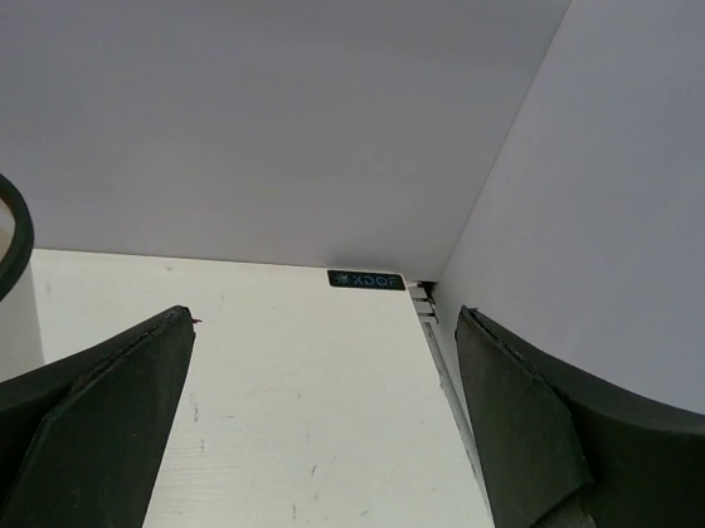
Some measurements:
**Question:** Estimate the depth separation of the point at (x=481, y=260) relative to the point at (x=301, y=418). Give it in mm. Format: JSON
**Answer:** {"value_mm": 135}

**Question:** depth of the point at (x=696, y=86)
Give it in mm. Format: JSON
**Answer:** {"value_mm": 370}

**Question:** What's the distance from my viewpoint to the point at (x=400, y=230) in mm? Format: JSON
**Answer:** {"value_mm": 673}

